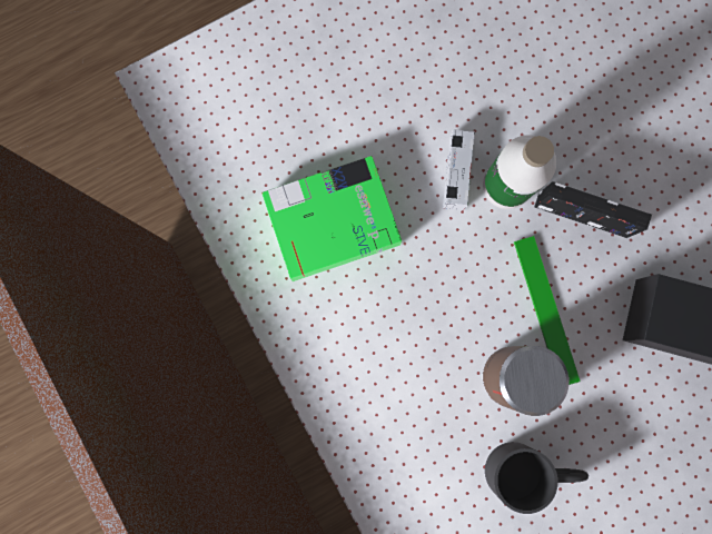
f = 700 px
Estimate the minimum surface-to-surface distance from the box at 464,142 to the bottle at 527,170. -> ~2.0 cm
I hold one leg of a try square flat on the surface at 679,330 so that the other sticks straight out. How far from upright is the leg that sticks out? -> ~0°
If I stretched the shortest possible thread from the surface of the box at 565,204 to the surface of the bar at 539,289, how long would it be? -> ~3.6 cm
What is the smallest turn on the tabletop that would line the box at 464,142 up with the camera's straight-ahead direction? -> ~6°
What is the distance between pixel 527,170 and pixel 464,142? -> ~12.9 cm
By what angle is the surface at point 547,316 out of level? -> ~0°
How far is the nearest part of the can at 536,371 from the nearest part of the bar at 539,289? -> ~1.4 cm
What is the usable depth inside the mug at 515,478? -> ~6.0 cm
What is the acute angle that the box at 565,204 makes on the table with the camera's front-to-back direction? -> ~71°
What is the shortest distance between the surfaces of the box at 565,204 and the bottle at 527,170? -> ~0.9 cm
